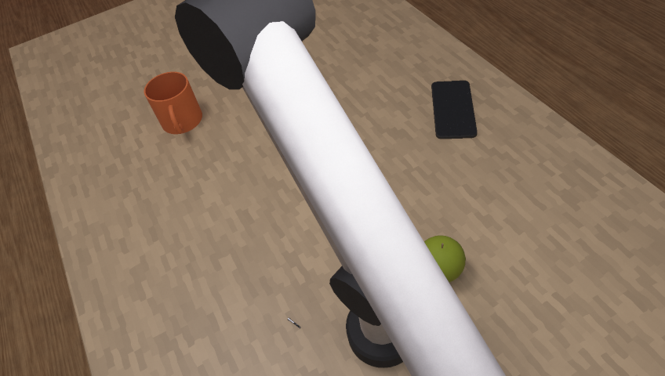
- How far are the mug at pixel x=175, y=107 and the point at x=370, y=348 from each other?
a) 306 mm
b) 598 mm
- b
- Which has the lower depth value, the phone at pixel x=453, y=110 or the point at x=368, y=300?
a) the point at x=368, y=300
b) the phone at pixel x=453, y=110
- a
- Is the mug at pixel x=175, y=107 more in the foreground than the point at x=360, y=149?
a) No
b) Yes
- a
